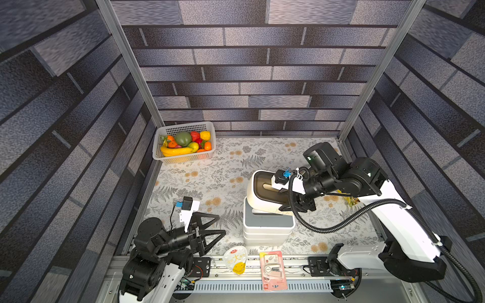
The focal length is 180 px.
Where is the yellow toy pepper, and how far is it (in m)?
(205, 135), 1.168 m
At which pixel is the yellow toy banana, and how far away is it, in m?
(166, 151), 1.056 m
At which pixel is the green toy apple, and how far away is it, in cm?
(194, 145), 107.3 cm
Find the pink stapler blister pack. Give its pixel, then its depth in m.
(272, 264), 0.751 m
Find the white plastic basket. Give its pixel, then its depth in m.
(183, 142), 1.091 m
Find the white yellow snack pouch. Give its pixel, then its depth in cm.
(235, 257), 69.8 cm
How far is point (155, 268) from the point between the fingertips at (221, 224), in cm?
20.2
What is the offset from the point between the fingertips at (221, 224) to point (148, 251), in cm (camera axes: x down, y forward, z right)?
1.7, -12.8, -16.2
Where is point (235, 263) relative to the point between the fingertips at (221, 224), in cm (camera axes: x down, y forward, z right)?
18.8, 11.0, 3.8
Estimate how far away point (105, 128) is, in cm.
72.3
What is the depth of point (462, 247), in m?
0.571
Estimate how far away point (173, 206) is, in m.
0.521
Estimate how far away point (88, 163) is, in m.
0.645
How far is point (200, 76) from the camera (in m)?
0.958
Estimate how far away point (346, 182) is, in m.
0.396
